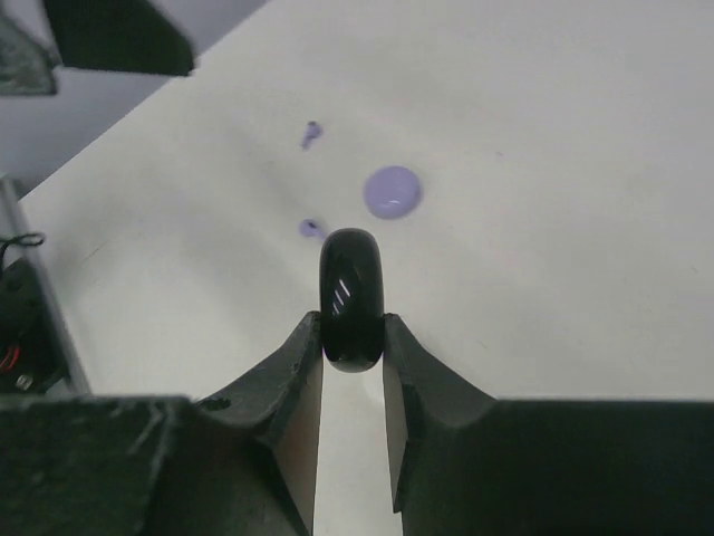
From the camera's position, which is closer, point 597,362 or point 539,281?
point 597,362

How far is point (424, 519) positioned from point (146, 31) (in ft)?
0.707

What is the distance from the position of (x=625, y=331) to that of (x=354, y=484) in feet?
0.666

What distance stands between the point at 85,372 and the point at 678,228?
510mm

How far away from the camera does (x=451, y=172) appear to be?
38.4 centimetres

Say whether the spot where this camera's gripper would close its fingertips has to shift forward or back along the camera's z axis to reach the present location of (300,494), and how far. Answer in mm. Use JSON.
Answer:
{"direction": "back", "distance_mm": 64}

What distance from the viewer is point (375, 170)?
0.413 meters

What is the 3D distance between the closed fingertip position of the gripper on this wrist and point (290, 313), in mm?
224

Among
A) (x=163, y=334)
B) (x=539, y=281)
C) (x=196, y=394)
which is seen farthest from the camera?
(x=163, y=334)

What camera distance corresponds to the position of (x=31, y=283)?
478 mm

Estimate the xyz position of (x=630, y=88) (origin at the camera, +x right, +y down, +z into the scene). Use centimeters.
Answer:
(23.2, -15.5, 36.6)

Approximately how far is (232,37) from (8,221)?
39.9 cm

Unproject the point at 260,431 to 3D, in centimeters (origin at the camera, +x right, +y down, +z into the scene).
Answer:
(-1.2, 1.9, 5.2)

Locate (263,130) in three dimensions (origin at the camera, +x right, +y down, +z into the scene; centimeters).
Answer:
(-10.9, -16.2, 49.7)

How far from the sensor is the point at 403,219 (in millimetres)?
375

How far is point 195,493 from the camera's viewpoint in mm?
40

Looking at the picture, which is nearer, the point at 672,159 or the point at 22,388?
the point at 672,159

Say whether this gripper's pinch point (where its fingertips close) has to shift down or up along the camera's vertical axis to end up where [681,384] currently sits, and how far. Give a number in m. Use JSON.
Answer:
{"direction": "down", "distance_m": 0.050}

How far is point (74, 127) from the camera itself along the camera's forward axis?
25.96 inches

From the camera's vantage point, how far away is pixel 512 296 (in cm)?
31.3

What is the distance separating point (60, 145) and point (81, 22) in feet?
1.905

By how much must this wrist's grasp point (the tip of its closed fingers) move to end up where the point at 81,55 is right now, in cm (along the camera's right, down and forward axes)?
(-12.8, -11.9, 5.2)

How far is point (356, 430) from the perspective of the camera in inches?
11.87

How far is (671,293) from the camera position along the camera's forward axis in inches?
11.03

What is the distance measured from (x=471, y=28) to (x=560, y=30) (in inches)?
3.65

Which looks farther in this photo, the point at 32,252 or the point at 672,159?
the point at 32,252

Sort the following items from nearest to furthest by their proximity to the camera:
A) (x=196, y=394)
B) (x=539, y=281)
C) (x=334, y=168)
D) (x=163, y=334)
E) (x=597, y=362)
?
(x=597, y=362)
(x=539, y=281)
(x=196, y=394)
(x=163, y=334)
(x=334, y=168)
